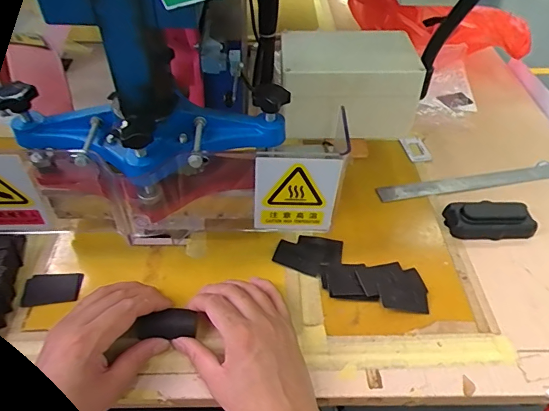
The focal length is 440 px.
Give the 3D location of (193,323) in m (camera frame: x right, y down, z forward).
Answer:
(-0.081, 0.119, 0.440)

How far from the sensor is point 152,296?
1.410ft

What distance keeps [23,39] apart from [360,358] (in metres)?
0.51

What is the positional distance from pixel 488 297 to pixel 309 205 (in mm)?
237

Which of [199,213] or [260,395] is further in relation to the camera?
[199,213]

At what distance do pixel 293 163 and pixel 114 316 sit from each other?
0.21 m

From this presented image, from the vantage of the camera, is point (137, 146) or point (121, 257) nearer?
point (137, 146)

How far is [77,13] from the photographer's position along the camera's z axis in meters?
0.31

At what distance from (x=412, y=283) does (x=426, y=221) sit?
10.5cm

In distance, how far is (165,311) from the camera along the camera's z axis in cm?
43.6

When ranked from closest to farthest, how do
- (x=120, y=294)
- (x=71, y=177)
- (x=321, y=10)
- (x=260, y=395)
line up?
(x=260, y=395)
(x=120, y=294)
(x=71, y=177)
(x=321, y=10)

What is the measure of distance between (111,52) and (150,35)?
40 mm

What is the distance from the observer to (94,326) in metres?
0.38

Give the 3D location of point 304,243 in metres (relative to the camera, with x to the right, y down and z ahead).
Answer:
(0.036, 0.046, 0.529)

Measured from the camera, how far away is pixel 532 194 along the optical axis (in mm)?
594

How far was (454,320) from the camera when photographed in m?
0.47

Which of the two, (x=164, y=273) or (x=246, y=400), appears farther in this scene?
(x=164, y=273)

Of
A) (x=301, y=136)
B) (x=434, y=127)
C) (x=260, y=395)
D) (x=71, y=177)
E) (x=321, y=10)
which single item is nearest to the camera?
(x=260, y=395)

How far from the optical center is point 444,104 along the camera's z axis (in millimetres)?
755

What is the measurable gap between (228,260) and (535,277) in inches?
14.25

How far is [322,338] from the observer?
0.45m

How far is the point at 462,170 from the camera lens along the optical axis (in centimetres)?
63.8

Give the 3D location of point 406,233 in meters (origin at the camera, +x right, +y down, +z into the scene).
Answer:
(0.166, 0.035, 0.547)
